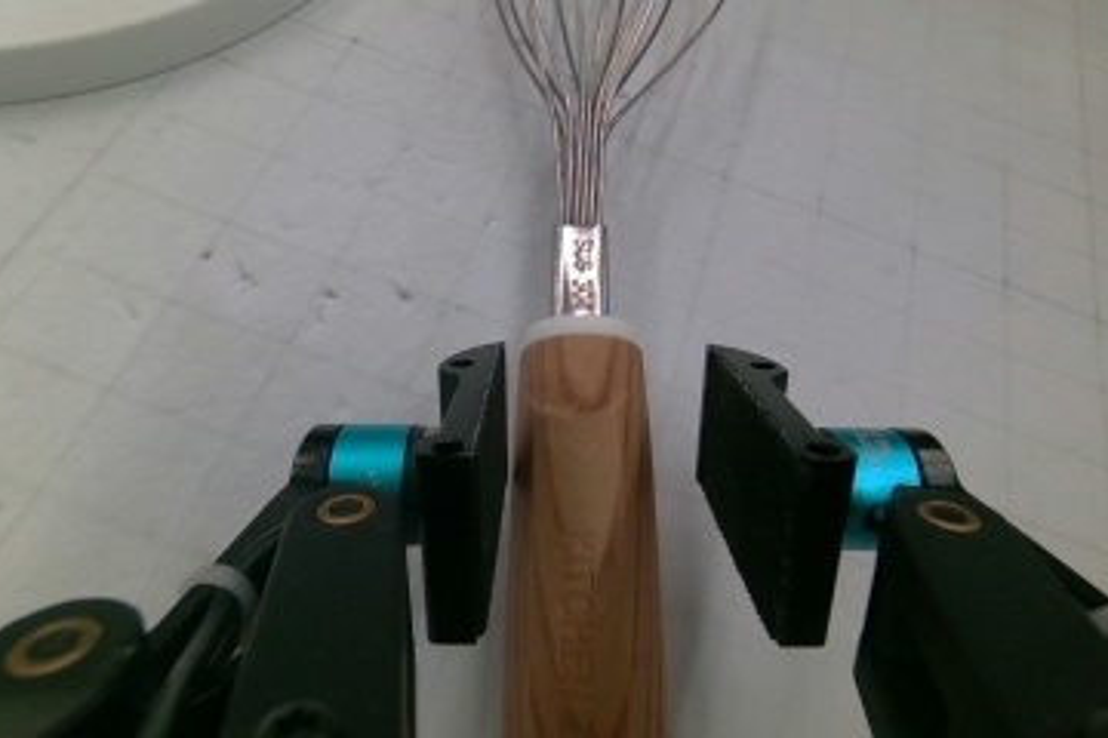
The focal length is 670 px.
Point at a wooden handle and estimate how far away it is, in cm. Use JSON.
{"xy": [583, 647], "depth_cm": 8.0}
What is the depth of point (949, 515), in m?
0.067
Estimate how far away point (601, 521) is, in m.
0.087
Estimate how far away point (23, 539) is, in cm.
10.5
